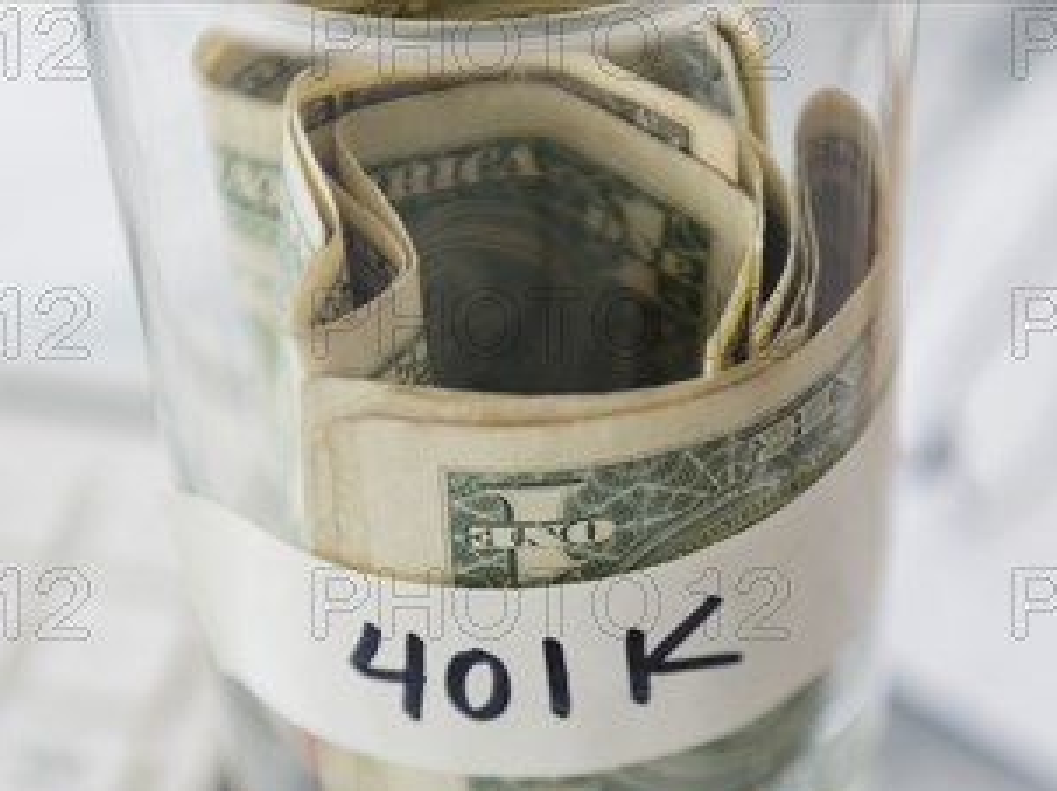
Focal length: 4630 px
The white label on glass located at column 551, row 638 sits 18.8 inches from the camera.
